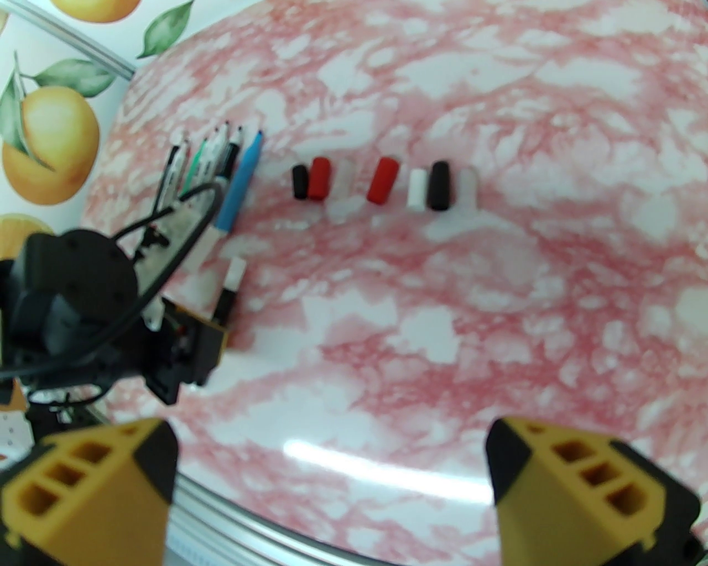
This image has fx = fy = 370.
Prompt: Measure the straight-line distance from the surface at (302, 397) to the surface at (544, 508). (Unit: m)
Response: 0.256m.

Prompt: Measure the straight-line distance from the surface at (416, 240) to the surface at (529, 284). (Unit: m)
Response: 0.093m.

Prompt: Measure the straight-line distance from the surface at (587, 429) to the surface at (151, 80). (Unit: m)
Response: 0.840m.

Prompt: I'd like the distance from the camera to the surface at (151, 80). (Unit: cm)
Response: 60.4cm.

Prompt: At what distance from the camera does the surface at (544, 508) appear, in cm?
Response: 5.6cm.

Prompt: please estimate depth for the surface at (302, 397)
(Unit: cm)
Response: 29.5cm.

